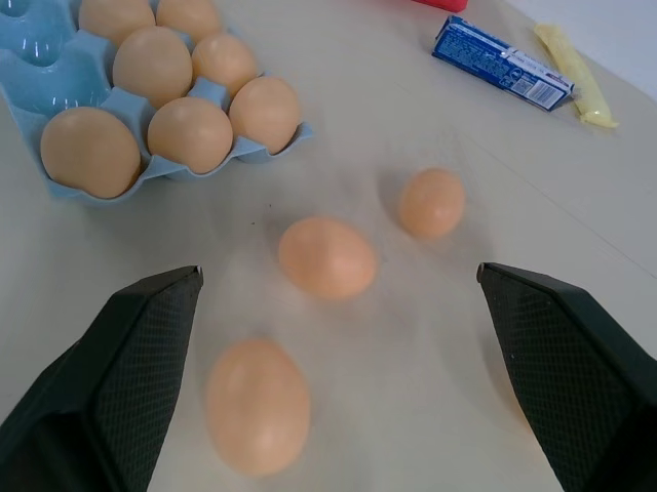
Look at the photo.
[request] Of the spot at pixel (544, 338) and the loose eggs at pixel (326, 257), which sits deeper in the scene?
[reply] The loose eggs at pixel (326, 257).
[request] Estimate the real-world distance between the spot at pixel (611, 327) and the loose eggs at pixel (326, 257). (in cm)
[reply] 11.5 cm.
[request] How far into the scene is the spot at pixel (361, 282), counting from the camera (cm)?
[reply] 17.6 cm.
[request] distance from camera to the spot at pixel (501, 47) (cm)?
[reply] 39.2 cm.
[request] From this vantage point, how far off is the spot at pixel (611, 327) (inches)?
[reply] 2.6 in.
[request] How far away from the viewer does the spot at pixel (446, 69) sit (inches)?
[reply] 16.8 in.
